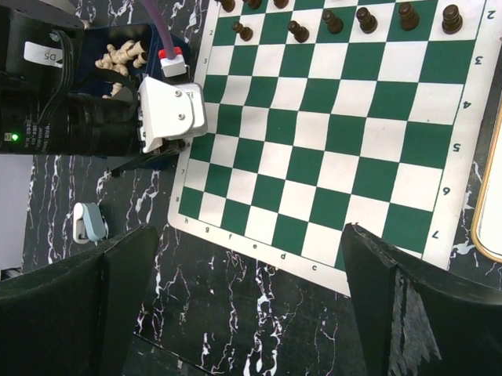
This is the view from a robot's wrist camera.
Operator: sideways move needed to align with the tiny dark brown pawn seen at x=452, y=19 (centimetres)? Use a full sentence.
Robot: Measured sideways from the fingers, the position of the tiny dark brown pawn seen at x=452, y=19 is 16.3 cm right.
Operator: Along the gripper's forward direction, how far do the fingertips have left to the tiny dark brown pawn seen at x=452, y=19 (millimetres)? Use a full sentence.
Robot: The fingertips would draw even with the tiny dark brown pawn seen at x=452, y=19 after a forward move of 200 mm.
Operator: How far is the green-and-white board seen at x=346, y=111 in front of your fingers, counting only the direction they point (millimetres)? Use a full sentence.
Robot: Looking down the gripper's axis, the fingertips are behind the green-and-white board seen at x=346, y=111 by 191 mm.
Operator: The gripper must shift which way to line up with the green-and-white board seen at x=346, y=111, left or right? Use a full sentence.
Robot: The lateral correction needed for the green-and-white board seen at x=346, y=111 is to the right.
